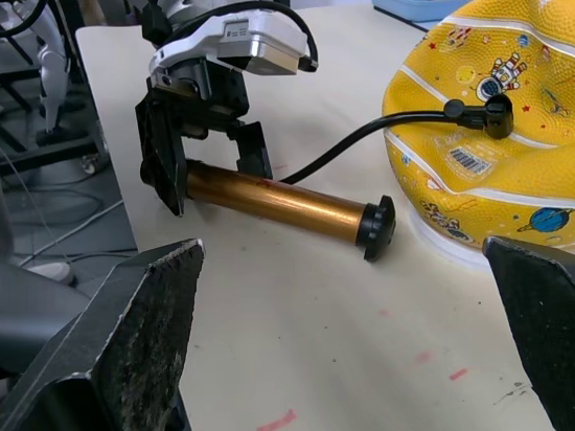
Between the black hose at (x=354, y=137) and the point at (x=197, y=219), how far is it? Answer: 13.1 centimetres
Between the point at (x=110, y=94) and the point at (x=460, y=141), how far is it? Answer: 39.0 centimetres
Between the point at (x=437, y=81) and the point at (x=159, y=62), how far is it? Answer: 19.6 centimetres
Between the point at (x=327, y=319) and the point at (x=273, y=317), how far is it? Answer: 3.2 centimetres
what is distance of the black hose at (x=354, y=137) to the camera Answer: 29.9 centimetres
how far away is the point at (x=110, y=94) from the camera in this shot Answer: 47.9 centimetres
